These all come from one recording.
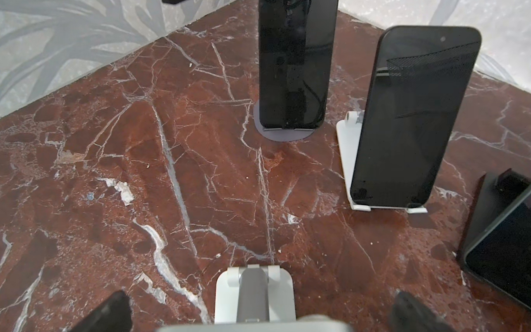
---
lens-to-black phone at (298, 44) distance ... 249mm
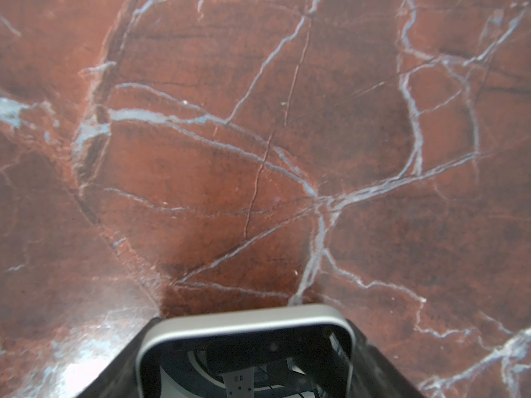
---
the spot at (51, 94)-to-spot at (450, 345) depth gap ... 42mm
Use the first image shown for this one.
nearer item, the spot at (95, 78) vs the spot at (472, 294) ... the spot at (472, 294)
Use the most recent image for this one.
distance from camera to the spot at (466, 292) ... 121mm
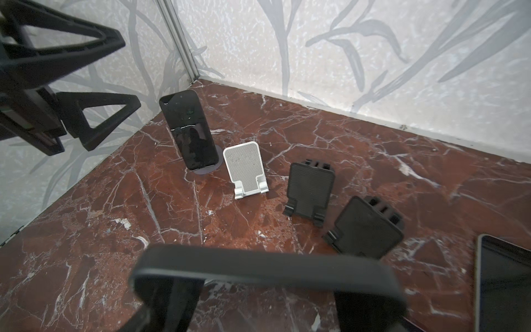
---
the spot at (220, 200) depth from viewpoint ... 389mm
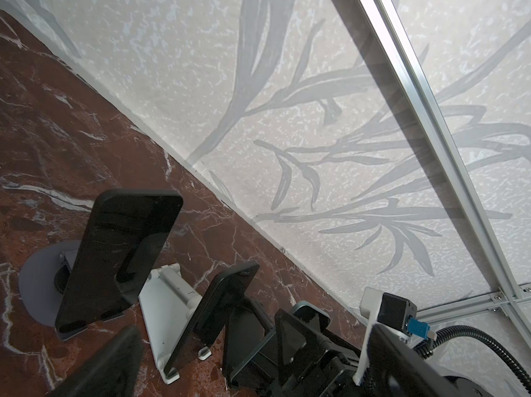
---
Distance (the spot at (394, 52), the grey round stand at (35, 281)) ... 503mm
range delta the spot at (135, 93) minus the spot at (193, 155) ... -72mm
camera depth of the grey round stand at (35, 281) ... 232mm
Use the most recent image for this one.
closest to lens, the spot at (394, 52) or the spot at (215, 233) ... the spot at (394, 52)
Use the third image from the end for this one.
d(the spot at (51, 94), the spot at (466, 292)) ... 203mm
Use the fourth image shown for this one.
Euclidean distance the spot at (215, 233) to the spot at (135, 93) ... 283mm
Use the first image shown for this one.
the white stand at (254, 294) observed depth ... 192mm
